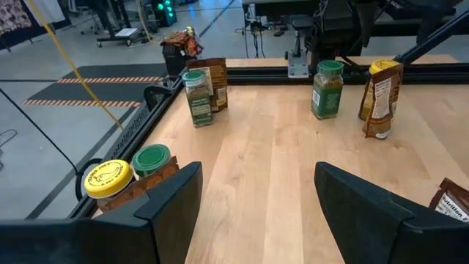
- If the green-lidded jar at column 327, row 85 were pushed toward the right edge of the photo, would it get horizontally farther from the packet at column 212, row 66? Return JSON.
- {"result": "yes"}
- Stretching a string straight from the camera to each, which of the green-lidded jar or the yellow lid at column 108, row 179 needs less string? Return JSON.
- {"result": "the yellow lid"}
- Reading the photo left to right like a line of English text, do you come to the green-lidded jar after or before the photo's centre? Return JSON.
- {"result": "after"}
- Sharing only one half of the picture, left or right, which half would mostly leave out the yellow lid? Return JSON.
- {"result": "right"}
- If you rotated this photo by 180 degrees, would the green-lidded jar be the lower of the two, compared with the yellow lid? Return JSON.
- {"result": "yes"}
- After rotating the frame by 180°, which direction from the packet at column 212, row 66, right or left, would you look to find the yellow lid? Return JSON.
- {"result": "right"}
